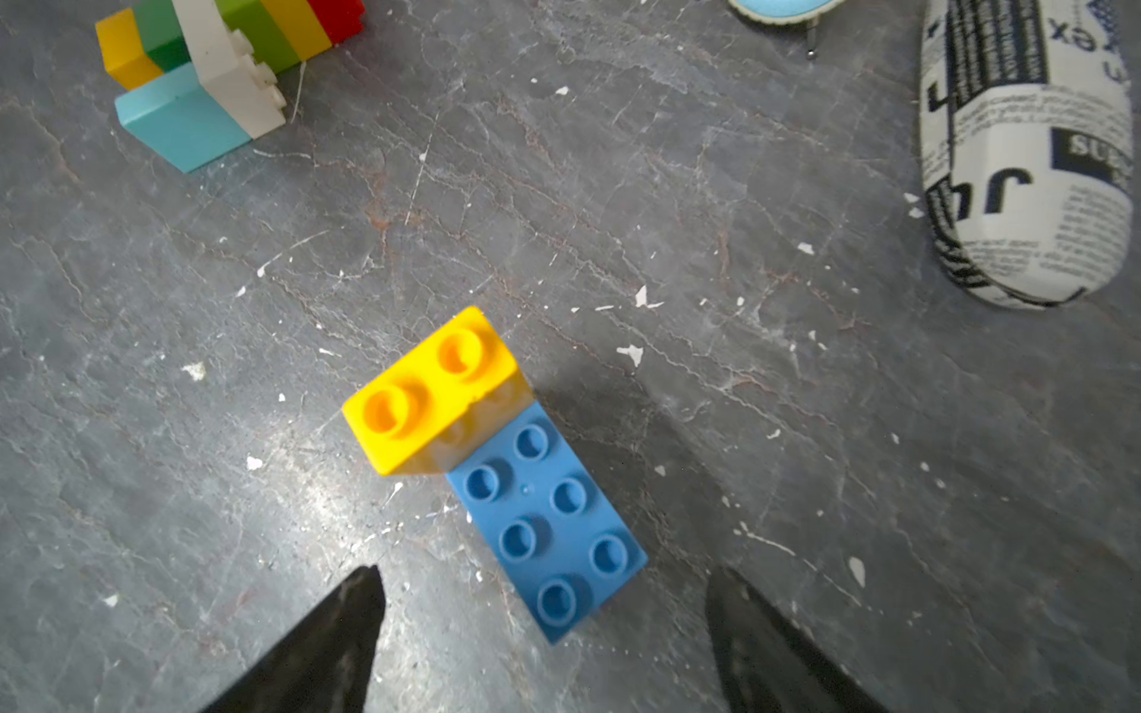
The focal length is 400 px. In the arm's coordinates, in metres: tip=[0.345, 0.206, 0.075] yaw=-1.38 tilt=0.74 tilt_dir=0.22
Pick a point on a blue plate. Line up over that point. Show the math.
Blue plate: at (549, 524)
Spot straight below the gripper: (552, 582)
Gap right in the image ~ -0.001 m
Gap up in the image ~ 0.012 m
Image right, in the arm's axes = (cos(yaw), sin(yaw)) = (cos(-1.38), sin(-1.38)) = (0.190, -0.982)
Image up, in the arm's axes = (-sin(yaw), cos(yaw)) = (0.982, 0.190)
Move = gap right * image right + gap up * image up = -0.001 * (0.190, -0.982) + 0.012 * (0.982, 0.190) = (0.012, 0.003) m
New position = tip + move = (0.345, 0.206) + (0.012, 0.003) = (0.357, 0.209) m
Length of the move = sqrt(0.012**2 + 0.003**2) = 0.012 m
Lined up to begin with (within 0.02 m)? 0.012 < 0.02, so yes
